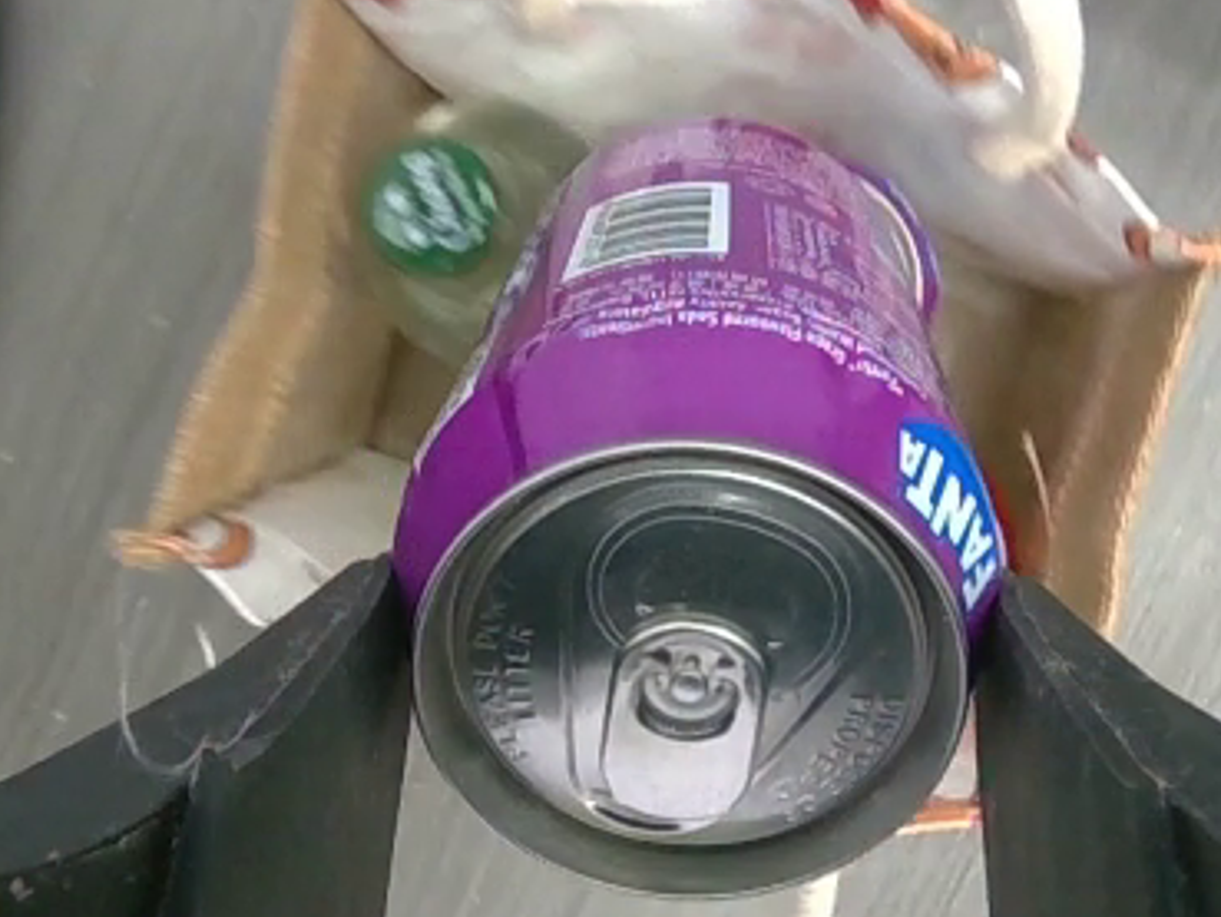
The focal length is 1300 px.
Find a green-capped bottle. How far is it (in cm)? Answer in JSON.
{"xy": [451, 203], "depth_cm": 24.3}
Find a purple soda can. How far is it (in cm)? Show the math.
Position in the image: (699, 557)
Endpoints: (430, 438), (997, 584)
Span in pixels = sqrt((997 - 430)^2 + (584 - 438)^2) = 585 px
Actual span ≈ 5.8 cm
Distance = focal length * actual span / span in pixels = 1300 * 5.8 / 585 = 12.9 cm
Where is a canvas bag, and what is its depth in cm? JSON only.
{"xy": [686, 4], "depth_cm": 29.1}
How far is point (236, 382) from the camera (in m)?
0.27
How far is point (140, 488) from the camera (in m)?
0.42
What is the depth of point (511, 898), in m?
0.43
